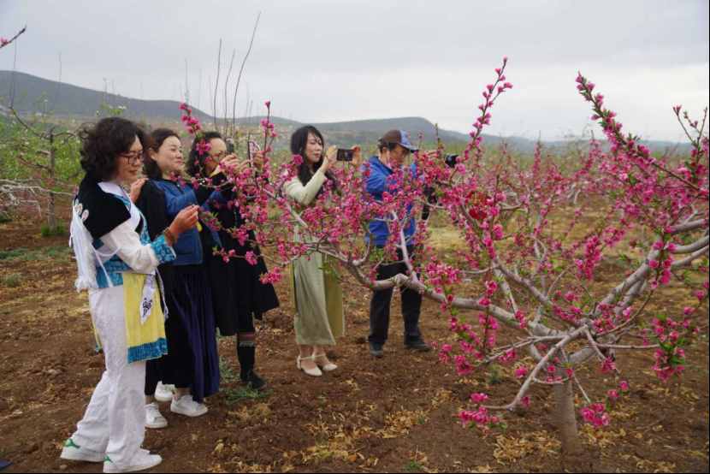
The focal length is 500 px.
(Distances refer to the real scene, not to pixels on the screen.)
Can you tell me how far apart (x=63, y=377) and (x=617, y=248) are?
8052mm

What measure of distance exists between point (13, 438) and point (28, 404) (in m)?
0.62

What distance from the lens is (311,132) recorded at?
370 cm

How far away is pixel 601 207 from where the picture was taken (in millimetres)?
12586

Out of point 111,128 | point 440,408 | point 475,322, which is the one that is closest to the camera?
point 111,128

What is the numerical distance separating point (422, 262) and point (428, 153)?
3.58 feet

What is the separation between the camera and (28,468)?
262cm

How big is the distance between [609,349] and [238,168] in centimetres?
217

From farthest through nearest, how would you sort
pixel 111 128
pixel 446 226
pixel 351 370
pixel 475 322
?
pixel 446 226 → pixel 475 322 → pixel 351 370 → pixel 111 128

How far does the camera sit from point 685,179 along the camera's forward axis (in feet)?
6.95

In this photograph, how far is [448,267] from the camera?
234cm

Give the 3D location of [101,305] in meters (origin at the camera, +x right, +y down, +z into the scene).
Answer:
(-1.23, 0.33, 2.40)

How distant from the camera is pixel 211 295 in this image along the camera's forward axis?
3.20m

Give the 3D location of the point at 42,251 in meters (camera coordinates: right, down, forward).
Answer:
(-4.89, 0.23, 7.74)

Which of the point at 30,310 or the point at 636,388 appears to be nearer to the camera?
the point at 636,388

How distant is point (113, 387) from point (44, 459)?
2.37 ft

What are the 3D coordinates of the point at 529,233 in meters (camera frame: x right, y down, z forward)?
(1.10, -0.02, 3.14)

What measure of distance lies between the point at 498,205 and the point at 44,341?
435cm

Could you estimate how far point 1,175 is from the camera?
639cm

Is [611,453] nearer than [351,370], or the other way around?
[611,453]

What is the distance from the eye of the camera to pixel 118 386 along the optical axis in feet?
7.98

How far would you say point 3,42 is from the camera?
352 centimetres
